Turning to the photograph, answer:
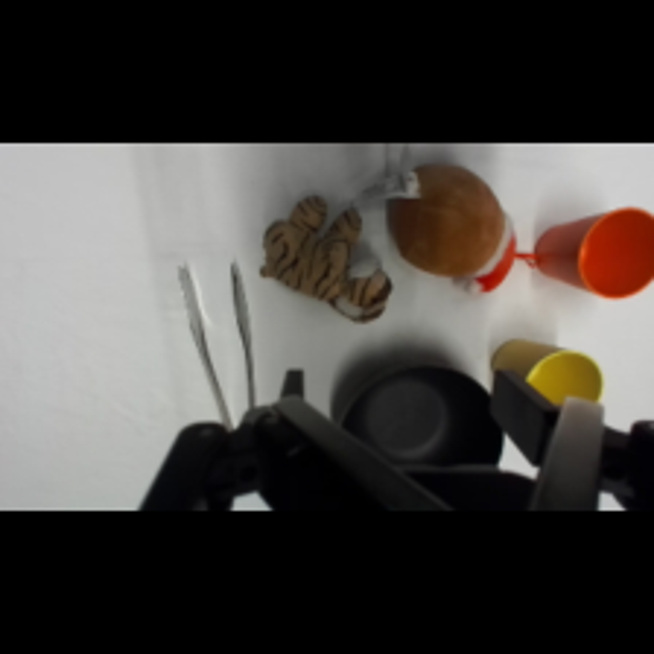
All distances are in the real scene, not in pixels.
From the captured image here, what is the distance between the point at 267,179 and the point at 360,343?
0.659ft

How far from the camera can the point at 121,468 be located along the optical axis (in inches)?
16.77

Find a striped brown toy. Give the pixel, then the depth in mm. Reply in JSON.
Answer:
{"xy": [325, 264], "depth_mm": 314}

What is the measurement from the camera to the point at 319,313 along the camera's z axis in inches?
15.56

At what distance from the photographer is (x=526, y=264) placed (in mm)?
396

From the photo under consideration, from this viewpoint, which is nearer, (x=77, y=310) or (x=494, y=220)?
(x=494, y=220)

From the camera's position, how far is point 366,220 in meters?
0.374

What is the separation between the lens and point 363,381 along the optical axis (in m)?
0.418

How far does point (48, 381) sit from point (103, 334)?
3.39 inches

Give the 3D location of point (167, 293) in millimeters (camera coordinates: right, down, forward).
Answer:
(-172, -41, 380)

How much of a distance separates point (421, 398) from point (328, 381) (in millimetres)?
112

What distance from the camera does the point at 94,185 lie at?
351mm

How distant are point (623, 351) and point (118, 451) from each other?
2.032 ft

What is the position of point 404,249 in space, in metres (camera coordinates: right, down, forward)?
(0.072, -0.078, 0.334)

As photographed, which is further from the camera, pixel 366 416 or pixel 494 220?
pixel 366 416

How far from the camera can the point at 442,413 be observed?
1.378 ft

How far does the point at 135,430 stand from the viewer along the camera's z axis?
0.416 m

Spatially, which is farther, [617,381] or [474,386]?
[617,381]

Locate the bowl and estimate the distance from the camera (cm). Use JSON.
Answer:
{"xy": [416, 416], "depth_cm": 42.2}
